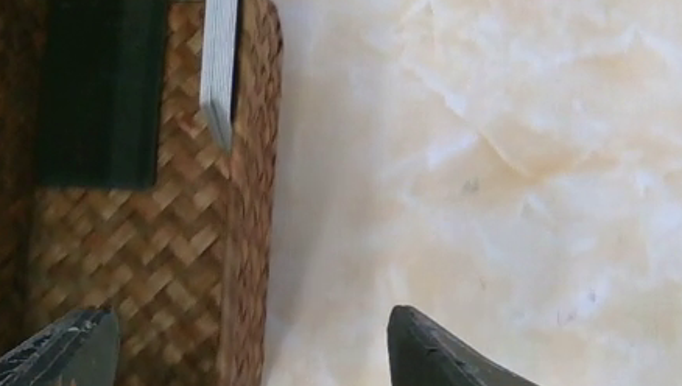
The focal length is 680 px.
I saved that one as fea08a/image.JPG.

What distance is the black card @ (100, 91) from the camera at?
29.0 cm.
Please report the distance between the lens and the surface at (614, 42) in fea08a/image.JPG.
29.9 cm.
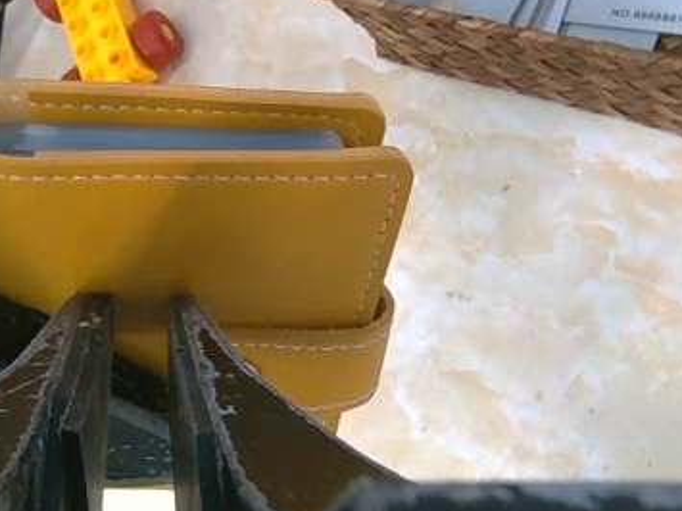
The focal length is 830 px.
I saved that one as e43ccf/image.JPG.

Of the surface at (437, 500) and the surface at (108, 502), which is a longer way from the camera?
The surface at (108, 502).
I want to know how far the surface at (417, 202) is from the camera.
34.7 cm.
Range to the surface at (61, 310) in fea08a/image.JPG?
28.4 cm.
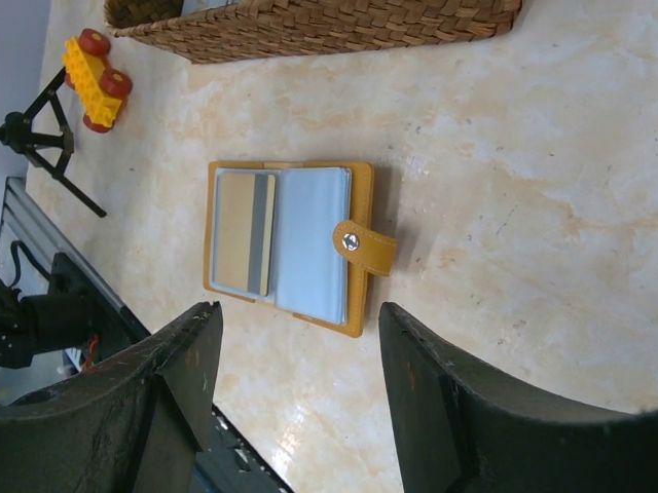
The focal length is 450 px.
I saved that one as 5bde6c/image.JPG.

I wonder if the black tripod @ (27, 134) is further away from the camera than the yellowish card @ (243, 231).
Yes.
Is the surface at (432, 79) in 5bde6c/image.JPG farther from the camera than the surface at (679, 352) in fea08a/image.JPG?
No.
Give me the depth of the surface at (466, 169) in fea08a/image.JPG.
29.3 cm.
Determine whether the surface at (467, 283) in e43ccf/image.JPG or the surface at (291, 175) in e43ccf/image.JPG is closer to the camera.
The surface at (291, 175) in e43ccf/image.JPG.
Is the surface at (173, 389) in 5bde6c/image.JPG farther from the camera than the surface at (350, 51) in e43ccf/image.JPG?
No.
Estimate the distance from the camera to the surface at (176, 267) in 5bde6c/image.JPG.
39.6 cm.
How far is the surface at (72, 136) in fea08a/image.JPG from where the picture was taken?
28.8 cm.
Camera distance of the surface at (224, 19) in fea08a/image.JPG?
20.9 cm.
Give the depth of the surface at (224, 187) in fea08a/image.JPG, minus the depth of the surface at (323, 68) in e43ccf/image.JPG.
-8.0 cm.
